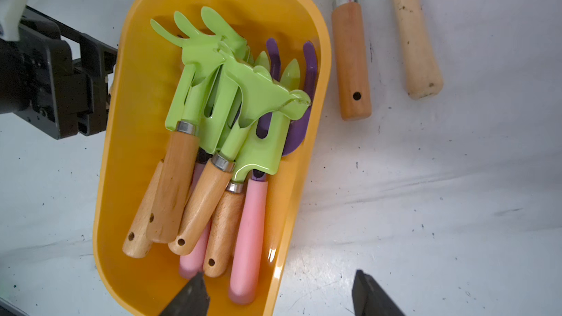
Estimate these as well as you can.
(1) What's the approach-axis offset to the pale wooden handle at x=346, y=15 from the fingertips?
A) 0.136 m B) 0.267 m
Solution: A) 0.136 m
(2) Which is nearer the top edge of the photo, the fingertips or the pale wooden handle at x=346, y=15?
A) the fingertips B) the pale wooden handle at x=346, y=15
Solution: B) the pale wooden handle at x=346, y=15
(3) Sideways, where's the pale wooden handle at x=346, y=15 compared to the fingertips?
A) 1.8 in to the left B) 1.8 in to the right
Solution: B) 1.8 in to the right
